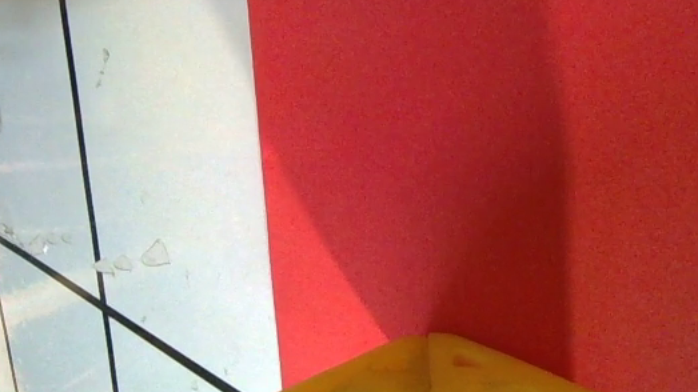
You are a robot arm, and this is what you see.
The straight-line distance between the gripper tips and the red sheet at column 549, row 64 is 56 mm.
